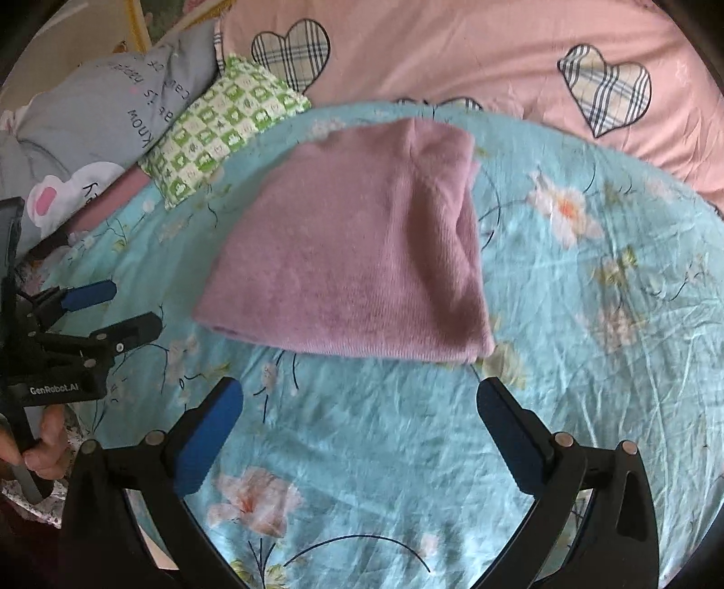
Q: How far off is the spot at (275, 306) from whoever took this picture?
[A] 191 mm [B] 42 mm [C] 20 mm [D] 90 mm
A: [A] 191 mm
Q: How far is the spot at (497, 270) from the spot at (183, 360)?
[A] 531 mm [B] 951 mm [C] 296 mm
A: [C] 296 mm
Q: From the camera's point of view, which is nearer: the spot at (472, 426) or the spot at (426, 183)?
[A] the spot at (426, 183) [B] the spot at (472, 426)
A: [B] the spot at (472, 426)
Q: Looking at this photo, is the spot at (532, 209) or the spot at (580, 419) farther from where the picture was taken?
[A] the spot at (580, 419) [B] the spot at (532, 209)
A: [B] the spot at (532, 209)
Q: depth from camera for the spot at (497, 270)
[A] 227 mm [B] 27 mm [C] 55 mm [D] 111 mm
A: [A] 227 mm
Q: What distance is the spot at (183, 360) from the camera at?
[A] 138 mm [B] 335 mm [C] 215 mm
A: [C] 215 mm
